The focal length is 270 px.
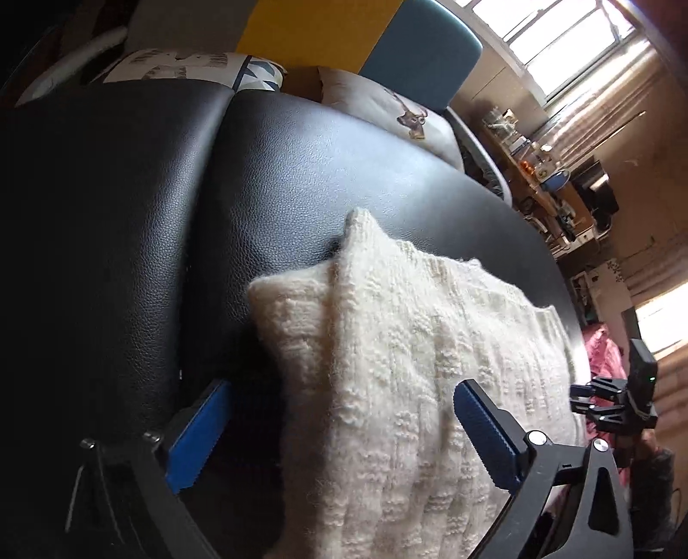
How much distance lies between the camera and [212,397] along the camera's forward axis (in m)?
0.090

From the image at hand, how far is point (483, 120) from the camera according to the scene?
3.123 ft

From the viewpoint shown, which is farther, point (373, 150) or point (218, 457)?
point (373, 150)

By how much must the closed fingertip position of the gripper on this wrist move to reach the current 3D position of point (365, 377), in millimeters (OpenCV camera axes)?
(9, -5, -31)

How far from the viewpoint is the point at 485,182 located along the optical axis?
0.663 m

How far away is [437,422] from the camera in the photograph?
11.2 centimetres

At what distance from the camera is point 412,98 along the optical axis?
2.213 feet

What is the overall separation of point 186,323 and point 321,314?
3.03 inches

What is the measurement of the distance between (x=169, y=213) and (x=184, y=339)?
0.084 metres

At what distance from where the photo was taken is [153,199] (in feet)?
0.438

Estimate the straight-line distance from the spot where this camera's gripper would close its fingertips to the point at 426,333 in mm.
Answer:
48

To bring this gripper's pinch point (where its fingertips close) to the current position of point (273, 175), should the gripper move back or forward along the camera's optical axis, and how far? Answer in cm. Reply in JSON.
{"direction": "forward", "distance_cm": 5.7}

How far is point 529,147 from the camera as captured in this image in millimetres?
841

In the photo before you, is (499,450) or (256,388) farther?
(256,388)

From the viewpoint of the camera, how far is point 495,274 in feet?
1.013

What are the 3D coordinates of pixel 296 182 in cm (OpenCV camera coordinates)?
(-3.7, -9.4, 19.4)

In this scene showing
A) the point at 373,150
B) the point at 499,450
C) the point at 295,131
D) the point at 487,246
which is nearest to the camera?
the point at 499,450

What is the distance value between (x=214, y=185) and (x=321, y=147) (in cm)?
12.1

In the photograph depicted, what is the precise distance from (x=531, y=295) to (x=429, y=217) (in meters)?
0.250

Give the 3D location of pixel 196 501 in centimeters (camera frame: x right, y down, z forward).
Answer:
(-7.4, 10.1, 8.8)

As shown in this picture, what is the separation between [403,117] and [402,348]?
70.5cm

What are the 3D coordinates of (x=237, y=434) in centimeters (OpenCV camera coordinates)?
(-5.3, 6.7, 11.2)

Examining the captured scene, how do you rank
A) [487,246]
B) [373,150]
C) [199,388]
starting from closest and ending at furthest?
[199,388] < [373,150] < [487,246]

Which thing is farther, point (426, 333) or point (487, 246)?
point (487, 246)

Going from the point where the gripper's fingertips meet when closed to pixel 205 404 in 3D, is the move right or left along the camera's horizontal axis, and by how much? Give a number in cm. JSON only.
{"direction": "left", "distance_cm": 5.1}

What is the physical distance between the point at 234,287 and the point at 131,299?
0.202ft

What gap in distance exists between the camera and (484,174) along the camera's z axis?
65.1 cm
